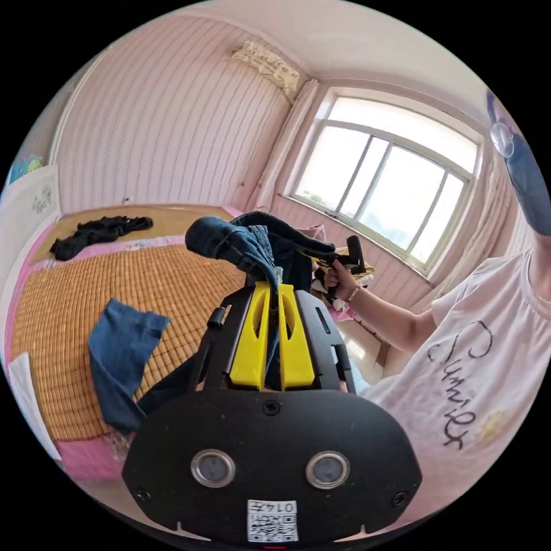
please estimate depth for the point at x=178, y=291
It's about 0.74 meters away.
Could you estimate how far the point at x=419, y=282 is from the camera?
About 1.48 meters.
How far from the point at x=411, y=230 is the point at x=248, y=172?
It's about 2.46 meters.
What distance separates the point at x=411, y=255 from the camera?
The depth is 1.60 meters.
Can you tell how far the point at x=156, y=301 is from the camera?
It's roughly 0.64 meters from the lens.
What's the depth to the point at x=411, y=230?
The depth is 1.52 meters.
Tell me how far into the scene the point at x=248, y=172 sits, measured from the camera.
Somewhere near 2.20 meters.
